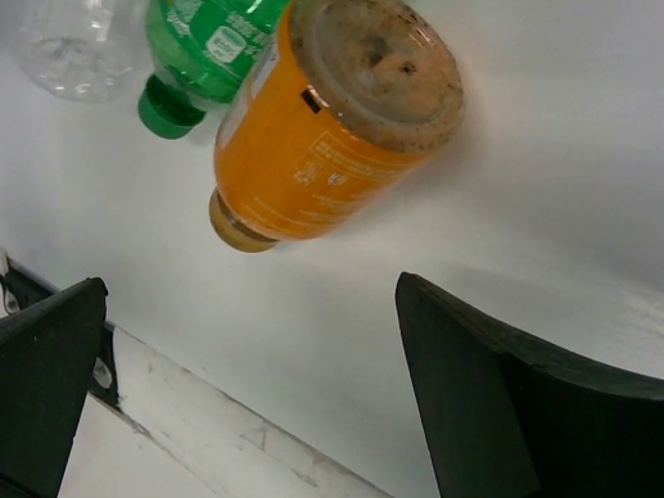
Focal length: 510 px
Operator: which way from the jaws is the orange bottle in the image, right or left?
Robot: Right
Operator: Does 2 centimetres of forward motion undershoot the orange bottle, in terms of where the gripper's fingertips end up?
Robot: Yes
